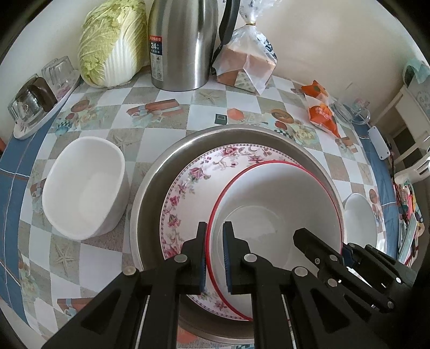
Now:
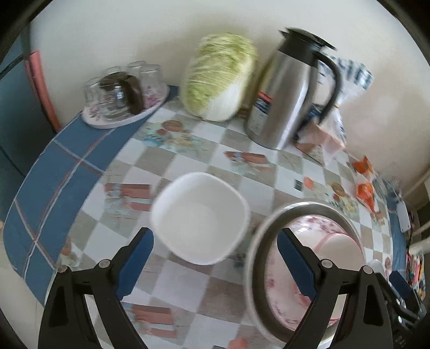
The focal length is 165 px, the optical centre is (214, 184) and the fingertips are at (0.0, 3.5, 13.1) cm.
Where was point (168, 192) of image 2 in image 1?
[51, 172]
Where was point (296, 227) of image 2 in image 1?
[206, 165]
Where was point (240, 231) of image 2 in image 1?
[118, 186]
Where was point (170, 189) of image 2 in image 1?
[53, 168]
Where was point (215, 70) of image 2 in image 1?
[97, 35]
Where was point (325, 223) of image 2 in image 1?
[256, 153]
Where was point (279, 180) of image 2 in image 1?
[192, 120]
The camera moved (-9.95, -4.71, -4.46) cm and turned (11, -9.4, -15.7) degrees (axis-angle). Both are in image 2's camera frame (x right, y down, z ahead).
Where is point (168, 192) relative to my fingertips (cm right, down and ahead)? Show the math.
Match in image 1: (51, 172)
Lens distortion: too large to triangulate
Estimated depth ≈ 20.4 cm
Right of the camera = (x − centre x) × depth ÷ focal length = (168 − 214) × 20.4 ÷ 165 = -5.7 cm
Down from the camera = (y − centre y) × depth ÷ focal length = (192 − 184) × 20.4 ÷ 165 = 1.0 cm
From the fingertips = (right, down, depth) − fingertips = (-5.7, 1.0, 20.4) − (0.0, 3.5, 13.1) = (-5.7, -2.5, 7.3) cm
Between the fingers? no
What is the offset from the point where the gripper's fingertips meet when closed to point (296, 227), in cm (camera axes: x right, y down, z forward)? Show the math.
Match in image 1: (206, 165)
Lens distortion: too large to triangulate
Estimated depth ≈ 21.7 cm
Right of the camera ≈ 12.2 cm
Down from the camera ≈ 6.3 cm
From the fingertips = (right, down, depth) − fingertips = (12.2, 6.3, 21.7) − (0.0, 3.5, 13.1) = (12.2, 2.8, 8.6) cm
Between the fingers? no
